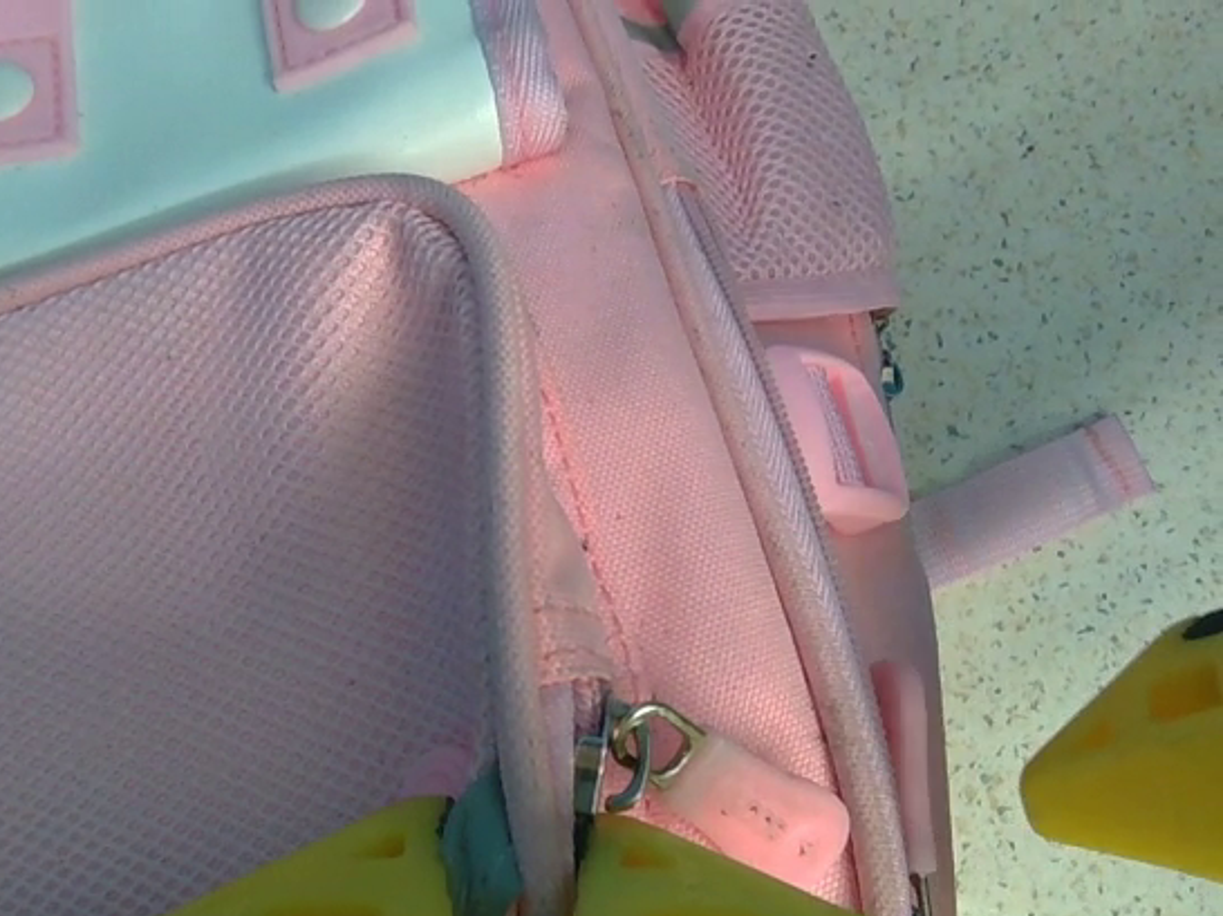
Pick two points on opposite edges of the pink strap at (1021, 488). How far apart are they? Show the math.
Real size ≈ 2.6 cm
Edges: (1008, 458), (1045, 542)
Size in the image = sqrt((1045 - 1008)^2 + (542 - 458)^2) = 92 px
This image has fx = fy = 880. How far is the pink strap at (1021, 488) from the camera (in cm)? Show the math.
Depth = focal length * real size / size in the image = 880 * 2.6 / 92 = 24.9 cm
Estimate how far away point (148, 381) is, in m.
0.129
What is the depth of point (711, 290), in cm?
13.6
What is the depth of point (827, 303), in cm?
16.6
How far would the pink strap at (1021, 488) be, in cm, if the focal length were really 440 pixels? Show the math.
Depth = focal length * real size / size in the image = 440 * 2.6 / 92 = 12.4 cm
